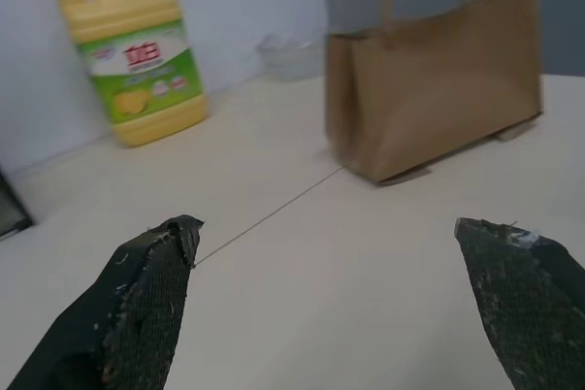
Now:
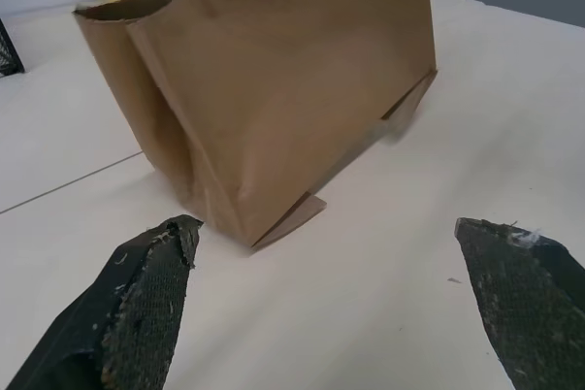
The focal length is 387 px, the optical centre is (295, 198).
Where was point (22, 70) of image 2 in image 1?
[34, 223]
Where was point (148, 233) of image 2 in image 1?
on the gripper
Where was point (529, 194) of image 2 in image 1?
hidden
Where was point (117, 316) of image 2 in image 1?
on the gripper
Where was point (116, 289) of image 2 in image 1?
on the gripper
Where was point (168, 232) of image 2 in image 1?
on the gripper
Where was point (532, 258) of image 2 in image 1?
on the gripper
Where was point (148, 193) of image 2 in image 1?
hidden
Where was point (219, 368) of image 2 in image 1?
out of view
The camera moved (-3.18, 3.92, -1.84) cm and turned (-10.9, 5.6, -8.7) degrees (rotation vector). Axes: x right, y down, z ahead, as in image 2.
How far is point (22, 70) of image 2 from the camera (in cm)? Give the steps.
Match in image 1: (34, 223)
Lens distortion: small
Without the rotation = (34, 223) rotated by (10.9, -5.6, 8.7) degrees = (-25, 102)
Disparity in x = -25 - 22 = -47 px
Pixels from centre = -25 - 295 = -320 px
Depth = (focal length * move right - pixels from centre * move ahead) / disparity = (387 * (-3.18) - (-320) * (-1.84)) / (-47) = (-1230.66 - 588.8) / (-47) = -1819.46 / (-47) = 38.7 cm
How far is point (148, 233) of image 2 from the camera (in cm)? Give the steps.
Match in image 1: it moves with the camera, so can't triangulate
Depth ≈ 8.8 cm
